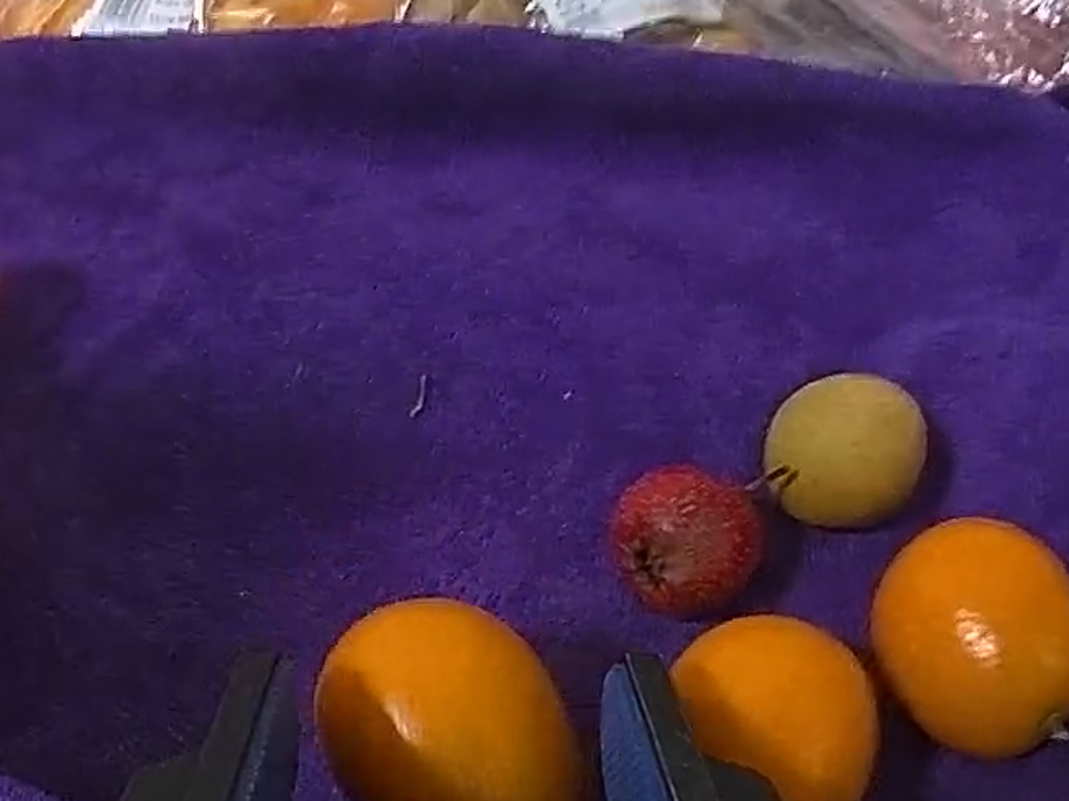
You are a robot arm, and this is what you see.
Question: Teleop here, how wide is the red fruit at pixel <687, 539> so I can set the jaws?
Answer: 2.4 cm.

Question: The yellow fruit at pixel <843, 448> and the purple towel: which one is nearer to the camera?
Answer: The yellow fruit.

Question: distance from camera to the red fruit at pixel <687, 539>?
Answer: 14.9 cm.

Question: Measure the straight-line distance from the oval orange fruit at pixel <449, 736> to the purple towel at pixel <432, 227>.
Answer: 15.0 cm.

